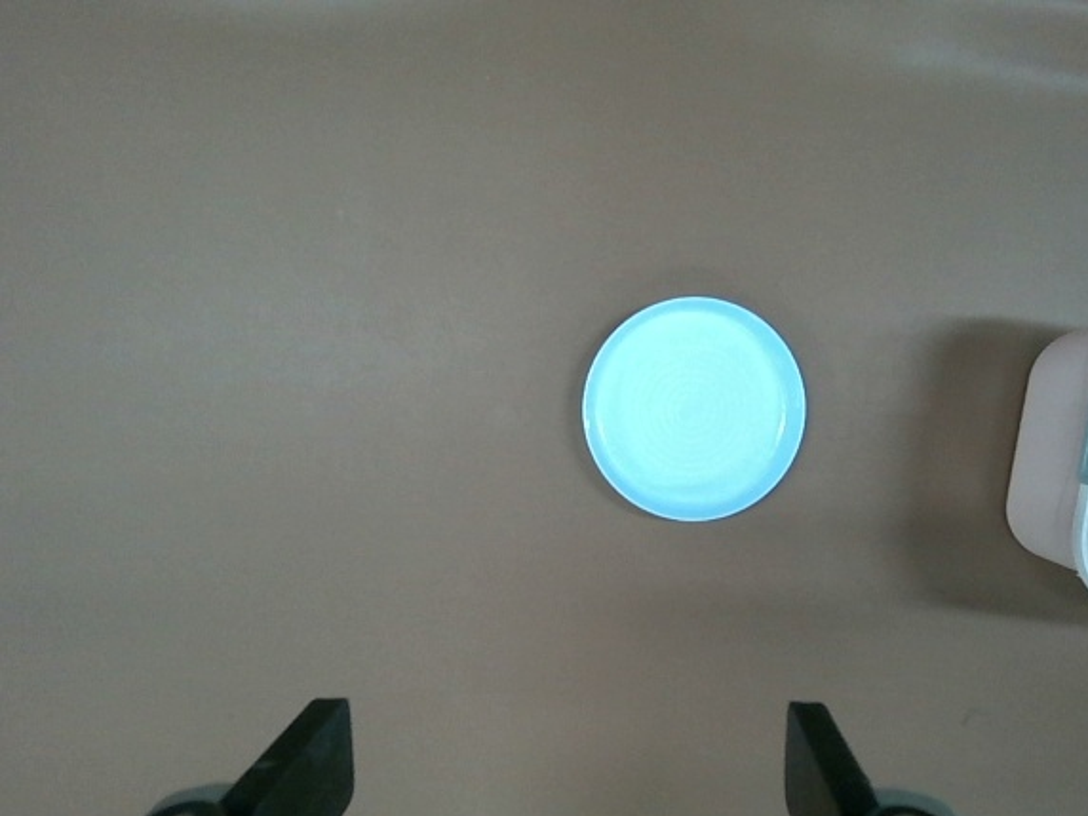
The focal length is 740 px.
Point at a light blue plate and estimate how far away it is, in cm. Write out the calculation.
Pixel: (695, 404)
Opposite edges: (582, 408), (805, 408)
Span in pixels = 805 - 582 = 223 px
Physical span ≈ 18.7 cm
Distance from the camera = focal length × physical span / span in pixels = 740 × 18.7 / 223 = 62.1 cm
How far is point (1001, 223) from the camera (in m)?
0.633
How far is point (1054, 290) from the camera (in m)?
0.638
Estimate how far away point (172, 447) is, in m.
0.616
